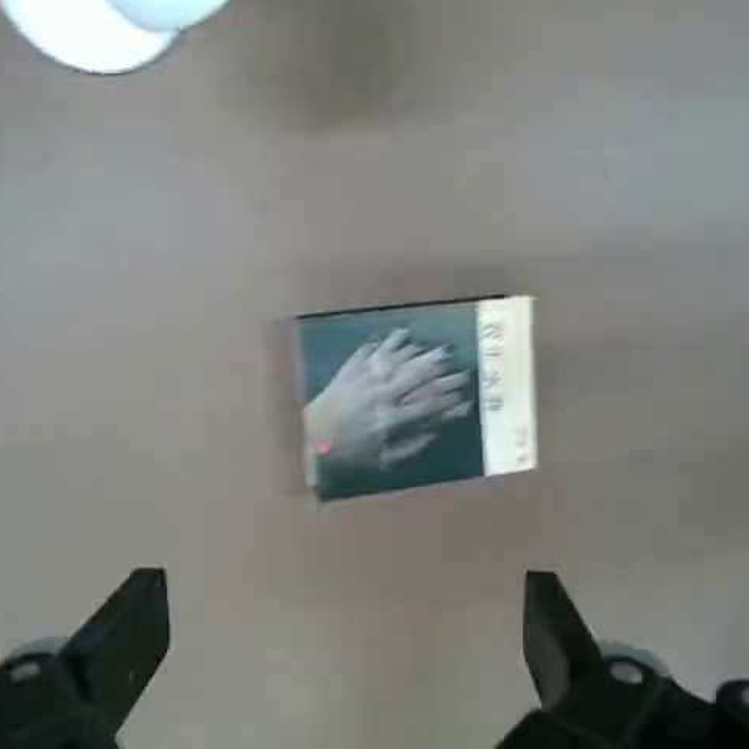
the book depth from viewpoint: 21.1 inches.
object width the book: 8.4 inches.
